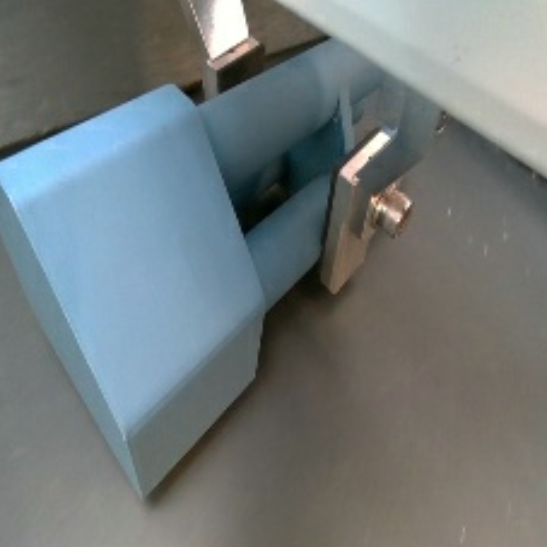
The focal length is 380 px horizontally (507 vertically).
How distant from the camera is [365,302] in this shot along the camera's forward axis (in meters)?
0.14

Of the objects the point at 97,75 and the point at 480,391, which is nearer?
the point at 480,391

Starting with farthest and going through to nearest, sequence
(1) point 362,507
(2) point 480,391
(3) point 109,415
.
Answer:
(2) point 480,391, (1) point 362,507, (3) point 109,415

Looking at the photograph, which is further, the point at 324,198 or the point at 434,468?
the point at 324,198

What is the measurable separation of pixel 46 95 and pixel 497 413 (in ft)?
0.66

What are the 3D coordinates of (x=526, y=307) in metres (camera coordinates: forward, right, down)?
(0.148, 0.098, 0.010)

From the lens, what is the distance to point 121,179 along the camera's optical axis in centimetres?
8.3

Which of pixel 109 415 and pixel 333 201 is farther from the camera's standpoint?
pixel 333 201

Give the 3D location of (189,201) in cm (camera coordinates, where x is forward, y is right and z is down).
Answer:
(9.2, -2.1, -1.3)

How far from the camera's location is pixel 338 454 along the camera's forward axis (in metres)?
0.11

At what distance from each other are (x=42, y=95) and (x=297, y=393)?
0.475 ft

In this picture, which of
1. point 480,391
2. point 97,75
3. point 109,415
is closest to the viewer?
point 109,415

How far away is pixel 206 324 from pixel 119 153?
36mm

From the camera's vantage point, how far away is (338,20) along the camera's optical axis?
0.07m

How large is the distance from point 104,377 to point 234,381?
41mm

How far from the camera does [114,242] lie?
0.08 meters

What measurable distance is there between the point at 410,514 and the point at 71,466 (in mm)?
97

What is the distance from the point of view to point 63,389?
11.4 cm

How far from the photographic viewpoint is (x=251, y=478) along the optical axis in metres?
0.11

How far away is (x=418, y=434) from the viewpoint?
118 millimetres

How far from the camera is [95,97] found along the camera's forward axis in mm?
171

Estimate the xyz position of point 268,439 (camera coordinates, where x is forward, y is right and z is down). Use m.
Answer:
(0.113, -0.001, 0.038)

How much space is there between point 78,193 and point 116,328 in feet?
0.07
